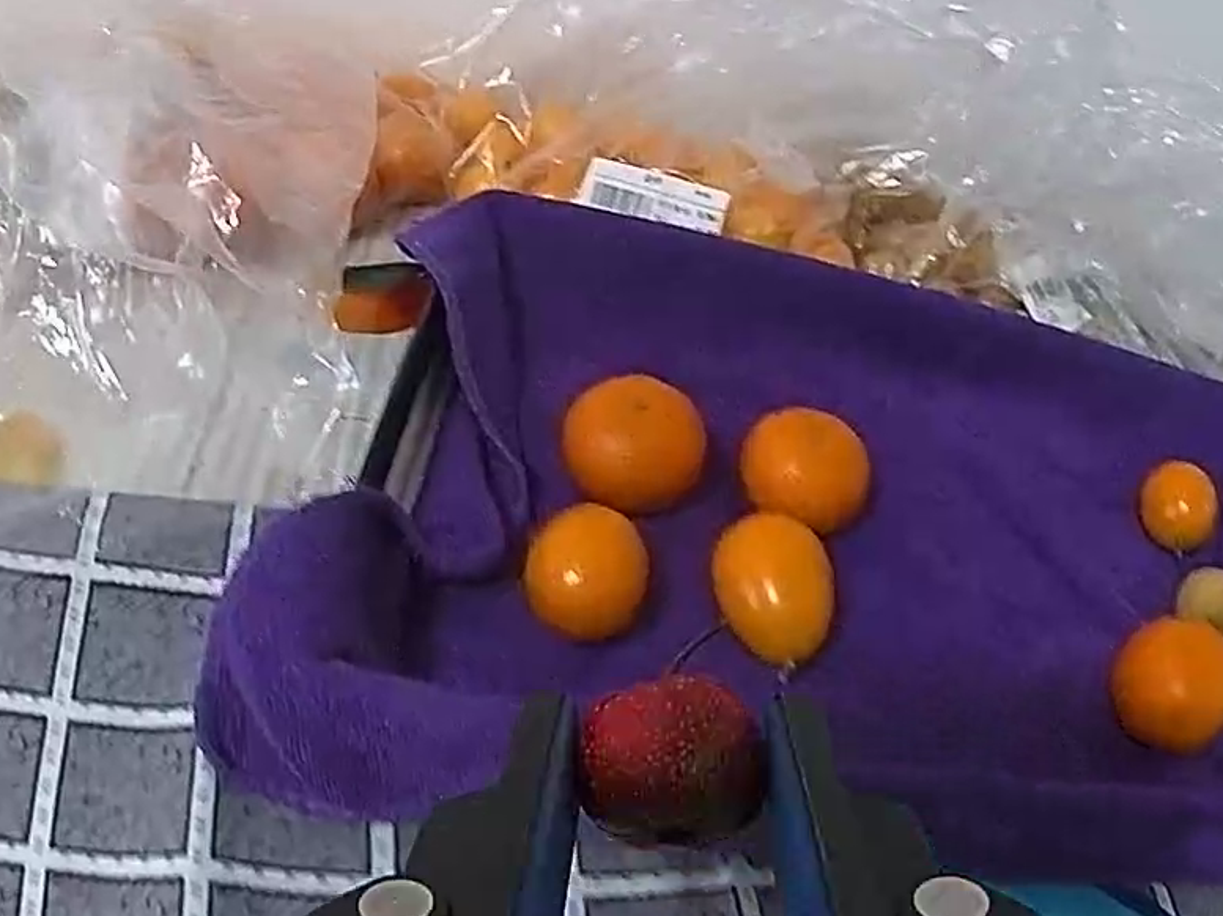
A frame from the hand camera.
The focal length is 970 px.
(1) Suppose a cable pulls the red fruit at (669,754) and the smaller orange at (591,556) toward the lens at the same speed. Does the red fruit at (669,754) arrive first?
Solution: Yes
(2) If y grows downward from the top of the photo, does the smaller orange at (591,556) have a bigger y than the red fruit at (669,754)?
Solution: No
